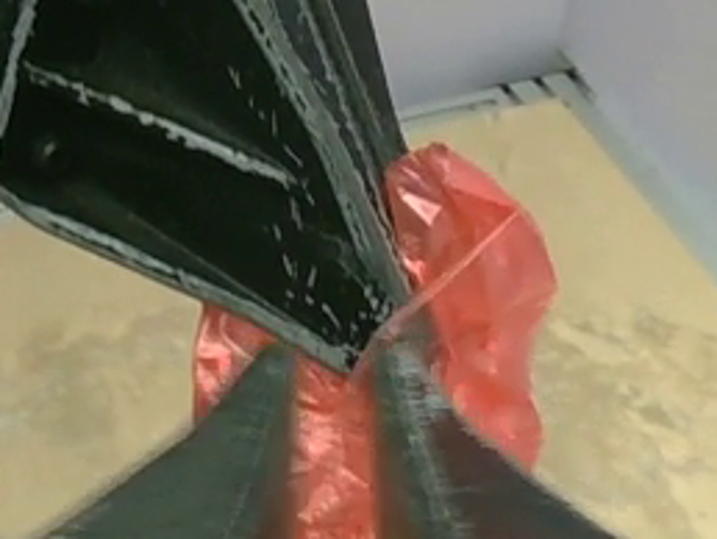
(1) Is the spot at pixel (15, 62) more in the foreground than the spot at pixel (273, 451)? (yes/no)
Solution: No
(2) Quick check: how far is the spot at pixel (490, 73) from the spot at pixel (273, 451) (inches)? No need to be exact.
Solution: About 31 inches
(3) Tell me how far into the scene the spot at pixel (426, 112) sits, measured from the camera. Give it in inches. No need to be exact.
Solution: About 33 inches
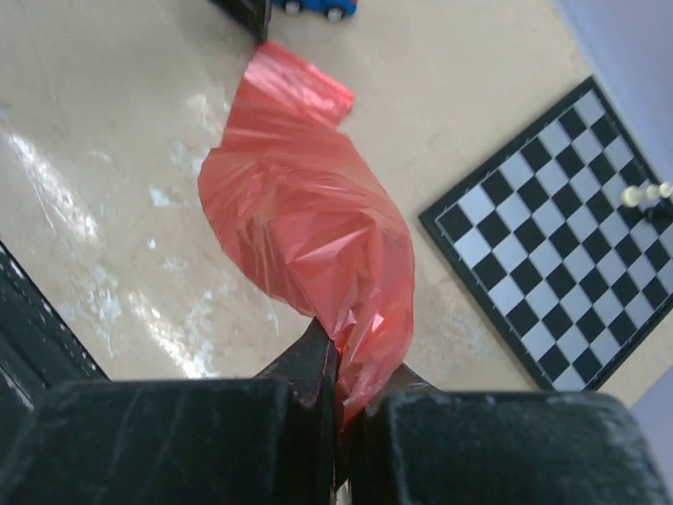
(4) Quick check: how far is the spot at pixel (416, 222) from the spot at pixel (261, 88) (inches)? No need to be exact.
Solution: About 9 inches
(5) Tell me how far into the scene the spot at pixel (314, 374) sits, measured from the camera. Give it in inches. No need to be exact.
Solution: About 3 inches
